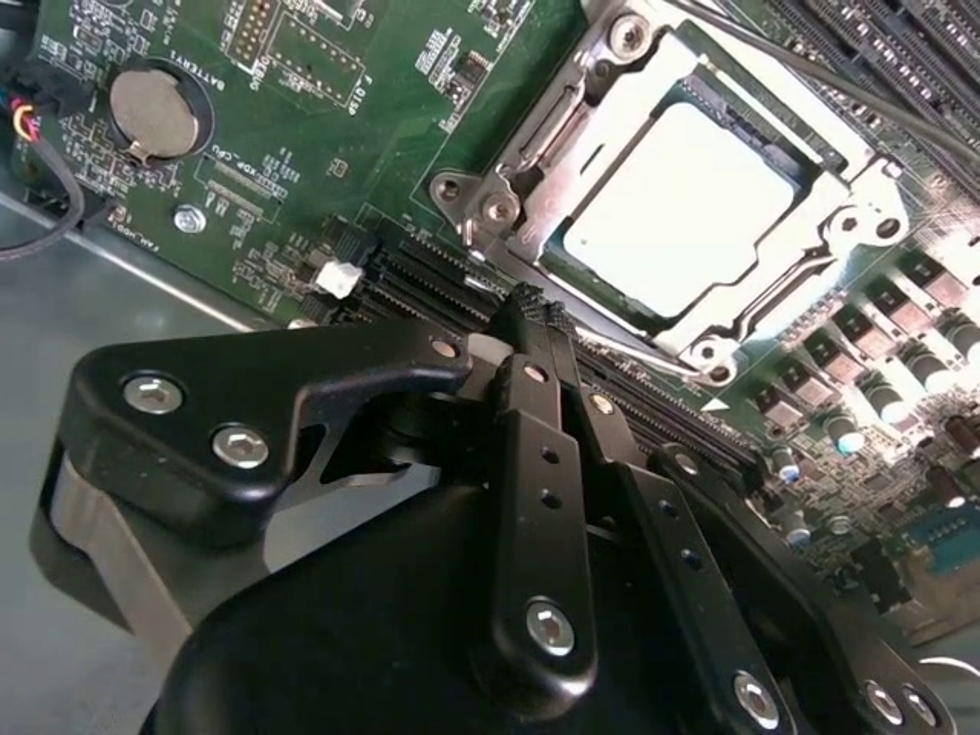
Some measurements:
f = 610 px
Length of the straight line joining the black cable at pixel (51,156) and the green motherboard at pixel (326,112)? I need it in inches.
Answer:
2.4 in
